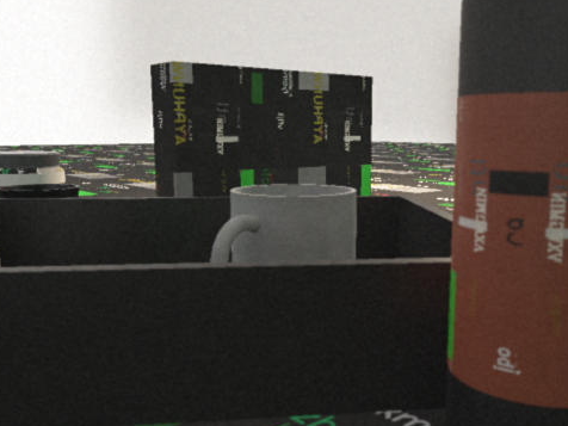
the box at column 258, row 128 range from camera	722 mm
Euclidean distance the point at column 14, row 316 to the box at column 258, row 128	463 mm
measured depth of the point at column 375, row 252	590 mm
